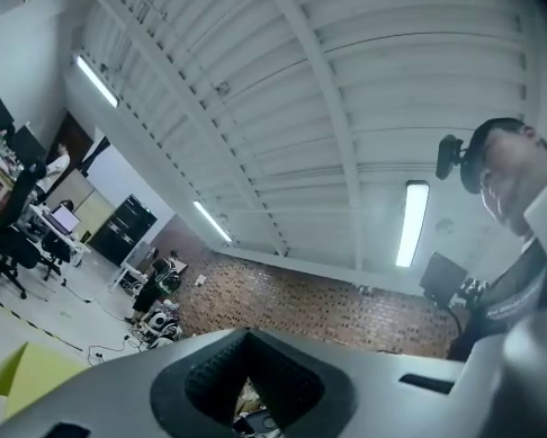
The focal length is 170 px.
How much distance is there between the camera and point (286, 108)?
1629mm

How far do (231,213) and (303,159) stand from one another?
2034mm

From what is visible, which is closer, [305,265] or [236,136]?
[236,136]

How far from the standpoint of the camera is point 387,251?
7.758 ft

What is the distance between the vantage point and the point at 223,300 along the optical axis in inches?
126.54

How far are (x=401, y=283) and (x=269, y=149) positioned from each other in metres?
2.661

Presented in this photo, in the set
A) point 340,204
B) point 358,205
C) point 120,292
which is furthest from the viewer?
point 120,292

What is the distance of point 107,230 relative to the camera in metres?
5.407

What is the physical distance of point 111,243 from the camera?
18.085ft

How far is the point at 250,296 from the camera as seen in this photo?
120.90 inches

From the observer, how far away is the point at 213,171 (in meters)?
2.788

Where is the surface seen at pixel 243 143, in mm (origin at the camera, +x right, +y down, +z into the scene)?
(-364, -989, 2141)

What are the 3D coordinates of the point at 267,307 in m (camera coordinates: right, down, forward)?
(-0.076, 1.564, 2.768)

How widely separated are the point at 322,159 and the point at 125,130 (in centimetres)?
361.9

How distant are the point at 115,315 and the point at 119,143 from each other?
3.378 metres

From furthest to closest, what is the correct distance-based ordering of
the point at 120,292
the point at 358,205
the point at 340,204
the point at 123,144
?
the point at 120,292 > the point at 123,144 > the point at 340,204 > the point at 358,205

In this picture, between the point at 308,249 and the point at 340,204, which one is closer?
the point at 340,204

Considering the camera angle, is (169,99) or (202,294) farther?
(202,294)

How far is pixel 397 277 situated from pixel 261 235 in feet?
8.573

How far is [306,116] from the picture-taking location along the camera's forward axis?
161.7cm

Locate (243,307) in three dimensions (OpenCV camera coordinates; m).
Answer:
(-0.533, 1.686, 2.928)

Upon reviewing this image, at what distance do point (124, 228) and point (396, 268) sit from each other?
9.457m

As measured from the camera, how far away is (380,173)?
1.696 m
